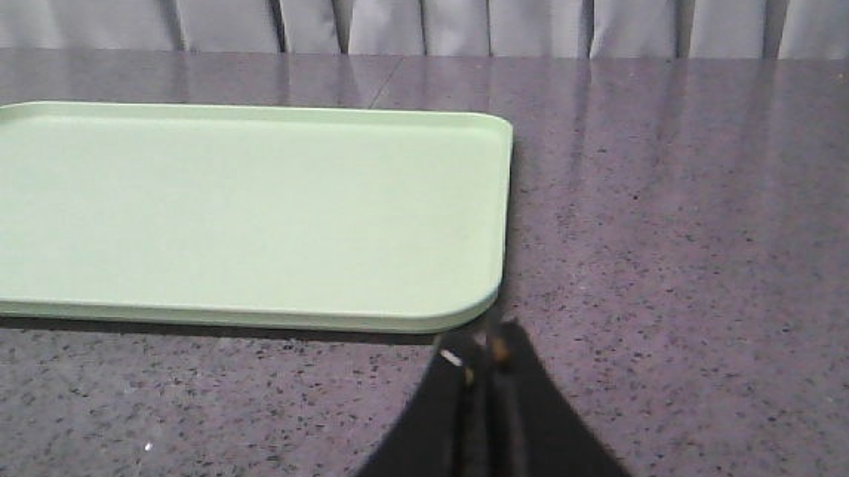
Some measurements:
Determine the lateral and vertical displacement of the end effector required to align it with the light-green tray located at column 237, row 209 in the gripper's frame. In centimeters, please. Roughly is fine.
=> Move the gripper 13 centimeters left and 8 centimeters down.
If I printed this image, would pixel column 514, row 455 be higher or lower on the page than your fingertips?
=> In the image, pixel column 514, row 455 appears lower than the fingertips.
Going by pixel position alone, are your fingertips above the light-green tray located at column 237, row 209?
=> No.
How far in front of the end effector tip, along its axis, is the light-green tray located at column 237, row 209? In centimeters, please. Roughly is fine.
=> The light-green tray located at column 237, row 209: 27 centimeters.
